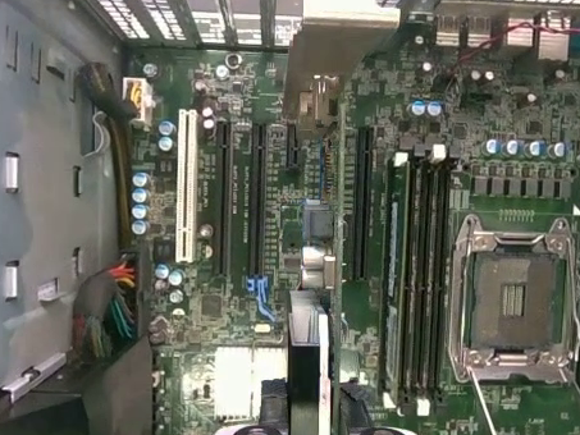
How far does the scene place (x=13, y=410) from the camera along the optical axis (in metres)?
0.166

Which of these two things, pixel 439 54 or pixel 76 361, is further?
pixel 439 54

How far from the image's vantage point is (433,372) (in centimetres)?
30.1

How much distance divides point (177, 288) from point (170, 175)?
66mm

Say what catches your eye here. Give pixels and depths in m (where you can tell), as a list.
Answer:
- motherboard (483,120): 0.304 m
- cables (117,317)
- open processor socket (517,298): 0.305 m
- gpu (310,420): 0.125 m

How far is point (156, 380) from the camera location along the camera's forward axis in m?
0.296

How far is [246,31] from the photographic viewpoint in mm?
270

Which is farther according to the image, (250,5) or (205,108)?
(205,108)

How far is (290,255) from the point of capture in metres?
0.300

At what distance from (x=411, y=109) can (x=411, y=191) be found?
48 mm

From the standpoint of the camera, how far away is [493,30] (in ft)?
0.947

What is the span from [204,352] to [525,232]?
20.7 cm

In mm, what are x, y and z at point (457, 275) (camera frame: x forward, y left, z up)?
(303, -101, -35)

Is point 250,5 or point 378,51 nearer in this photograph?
point 250,5

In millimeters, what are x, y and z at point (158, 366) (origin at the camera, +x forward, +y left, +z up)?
(297, 79, -89)

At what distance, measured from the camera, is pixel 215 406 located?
0.971 feet

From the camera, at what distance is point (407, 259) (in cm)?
30.0

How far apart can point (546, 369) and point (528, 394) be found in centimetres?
2.1
